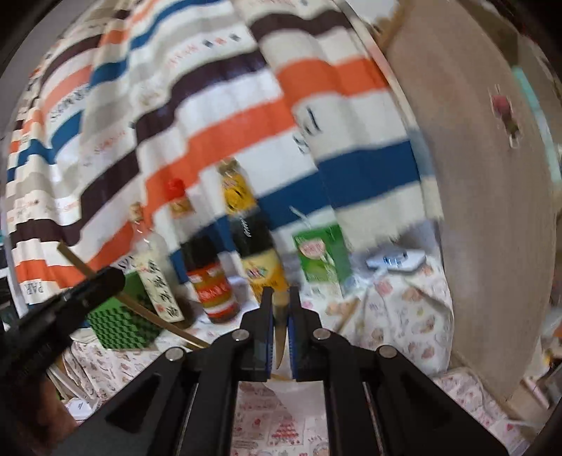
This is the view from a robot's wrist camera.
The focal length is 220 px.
**Question:** What's the distance to the spot at (377, 249) from the camera position in inches? Just the number.
**Answer:** 14.9

**Question:** Is the spot at (393, 142) or the spot at (181, 408) the nearer one?
**Answer:** spot at (181, 408)

**Question:** The spot at (171, 89) or the spot at (385, 359): which one is nearer the camera?
**Answer:** spot at (385, 359)

